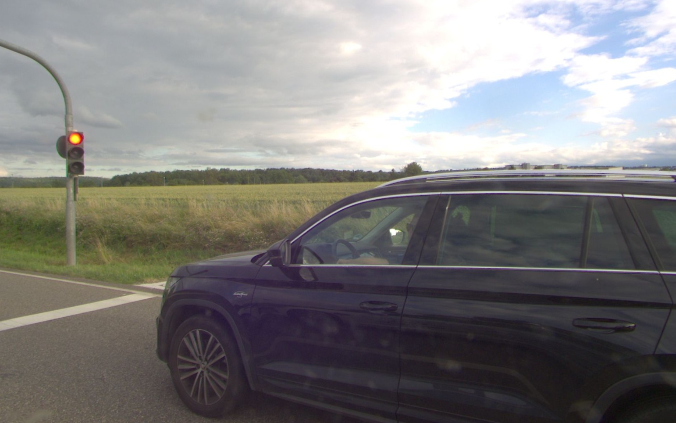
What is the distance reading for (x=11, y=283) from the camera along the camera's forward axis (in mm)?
8129

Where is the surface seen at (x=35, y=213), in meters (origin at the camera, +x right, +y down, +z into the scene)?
(-14.06, 0.11, 19.13)

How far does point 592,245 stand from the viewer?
2242 mm

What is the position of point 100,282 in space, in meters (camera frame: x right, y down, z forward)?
(-4.72, 1.36, 8.28)

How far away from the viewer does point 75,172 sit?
11.0 meters

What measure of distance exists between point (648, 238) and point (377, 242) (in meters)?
2.39

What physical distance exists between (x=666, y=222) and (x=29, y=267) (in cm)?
1230

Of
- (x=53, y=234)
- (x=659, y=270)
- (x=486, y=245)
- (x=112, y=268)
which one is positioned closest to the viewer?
(x=659, y=270)

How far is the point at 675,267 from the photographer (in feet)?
6.14

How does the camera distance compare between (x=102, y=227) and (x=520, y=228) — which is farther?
(x=102, y=227)

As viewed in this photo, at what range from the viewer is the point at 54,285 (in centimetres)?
800

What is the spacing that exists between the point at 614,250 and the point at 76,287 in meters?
8.45

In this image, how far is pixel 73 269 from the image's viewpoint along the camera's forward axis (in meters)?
9.53

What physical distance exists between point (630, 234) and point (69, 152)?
12.4 m

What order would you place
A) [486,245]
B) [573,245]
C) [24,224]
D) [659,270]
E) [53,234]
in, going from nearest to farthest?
[659,270], [573,245], [486,245], [53,234], [24,224]

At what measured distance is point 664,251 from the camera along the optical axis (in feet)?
6.55

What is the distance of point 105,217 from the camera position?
1541 centimetres

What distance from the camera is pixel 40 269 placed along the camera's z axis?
994 cm

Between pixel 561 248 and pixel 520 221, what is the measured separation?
0.22 meters

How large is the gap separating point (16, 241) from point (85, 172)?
31.6 feet

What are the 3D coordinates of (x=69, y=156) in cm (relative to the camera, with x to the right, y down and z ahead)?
(-717, -140, 1098)

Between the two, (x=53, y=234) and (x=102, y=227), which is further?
(x=53, y=234)

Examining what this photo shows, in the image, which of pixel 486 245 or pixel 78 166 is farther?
pixel 78 166
